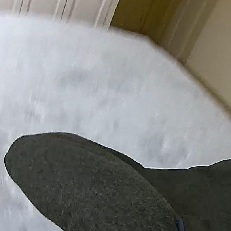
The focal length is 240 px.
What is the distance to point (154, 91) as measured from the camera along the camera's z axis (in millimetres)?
894

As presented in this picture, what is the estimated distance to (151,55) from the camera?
1.371m

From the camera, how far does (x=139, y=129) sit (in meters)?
0.625

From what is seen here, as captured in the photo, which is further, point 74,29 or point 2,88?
point 74,29

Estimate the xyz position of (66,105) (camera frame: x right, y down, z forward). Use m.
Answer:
(-0.128, -0.029, 0.629)

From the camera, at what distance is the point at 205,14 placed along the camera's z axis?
9.334 feet

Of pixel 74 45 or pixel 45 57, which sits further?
pixel 74 45

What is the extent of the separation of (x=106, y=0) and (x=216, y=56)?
4.394 feet

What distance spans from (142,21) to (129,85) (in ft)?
12.284

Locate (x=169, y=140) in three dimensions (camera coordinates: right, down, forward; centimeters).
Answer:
(13.9, 6.4, 62.5)

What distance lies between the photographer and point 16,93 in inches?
24.36

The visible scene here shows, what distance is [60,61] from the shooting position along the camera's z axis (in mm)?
885

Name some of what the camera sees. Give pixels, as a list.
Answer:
- dark grey pants [100,215]

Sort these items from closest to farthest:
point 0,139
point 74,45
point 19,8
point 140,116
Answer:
1. point 0,139
2. point 140,116
3. point 74,45
4. point 19,8

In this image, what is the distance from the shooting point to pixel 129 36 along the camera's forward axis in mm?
1683

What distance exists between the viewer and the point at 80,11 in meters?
2.163

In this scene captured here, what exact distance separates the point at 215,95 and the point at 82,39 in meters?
1.740

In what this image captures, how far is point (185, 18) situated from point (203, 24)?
0.481 metres
